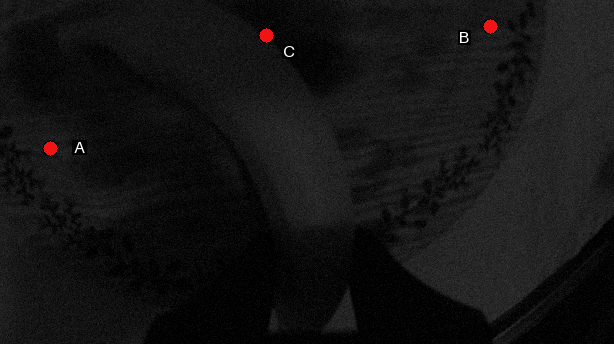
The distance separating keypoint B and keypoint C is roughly 11.7 cm.
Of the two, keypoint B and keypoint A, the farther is keypoint B.
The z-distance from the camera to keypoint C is 14.0 cm.
